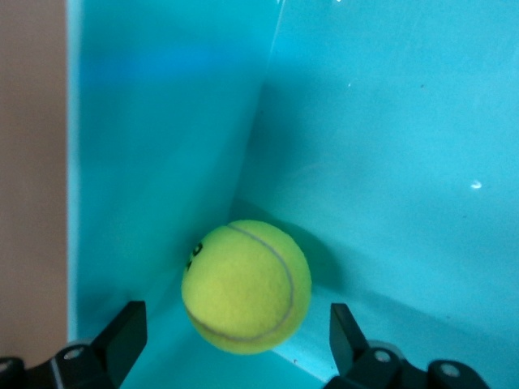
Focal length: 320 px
In the gripper's camera frame, the direction toward the tennis ball at pixel 247,283 is up.
The lateral shift required before the jaws line up with the tennis ball at pixel 247,283 is 0.004 meters to the right.
To face the blue bin at pixel 352,125 head-on, the hand should translate 0.055 meters to the right and 0.095 meters up.
The camera sees the blue bin at pixel 352,125 at a depth of 0.152 meters.
